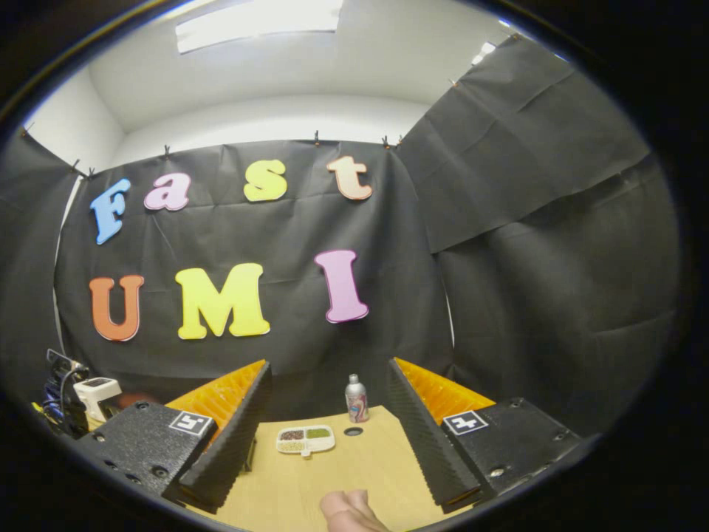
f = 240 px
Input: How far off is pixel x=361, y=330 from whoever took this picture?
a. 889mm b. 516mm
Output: a
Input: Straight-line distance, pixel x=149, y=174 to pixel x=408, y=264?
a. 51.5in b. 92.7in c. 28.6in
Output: a
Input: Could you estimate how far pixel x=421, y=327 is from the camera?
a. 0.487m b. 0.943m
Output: b
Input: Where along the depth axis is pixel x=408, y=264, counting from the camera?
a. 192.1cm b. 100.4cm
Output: b
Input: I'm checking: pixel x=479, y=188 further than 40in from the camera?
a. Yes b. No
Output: b
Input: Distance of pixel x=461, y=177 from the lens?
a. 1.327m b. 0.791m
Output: b
